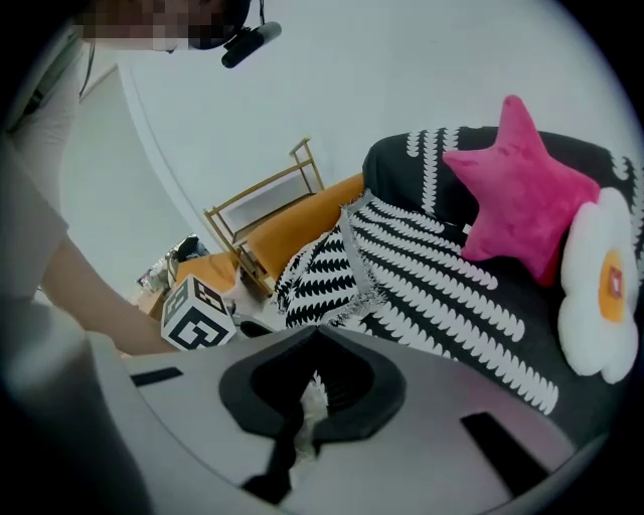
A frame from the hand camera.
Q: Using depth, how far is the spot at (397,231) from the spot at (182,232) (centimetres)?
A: around 149.5 cm
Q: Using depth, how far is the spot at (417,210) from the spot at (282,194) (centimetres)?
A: around 91.7 cm
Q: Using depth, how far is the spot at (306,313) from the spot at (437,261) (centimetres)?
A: around 33.8 cm
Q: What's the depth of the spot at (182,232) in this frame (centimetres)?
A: around 99.0 cm
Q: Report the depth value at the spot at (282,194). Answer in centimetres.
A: around 107.3 cm
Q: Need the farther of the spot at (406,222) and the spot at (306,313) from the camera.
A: the spot at (406,222)
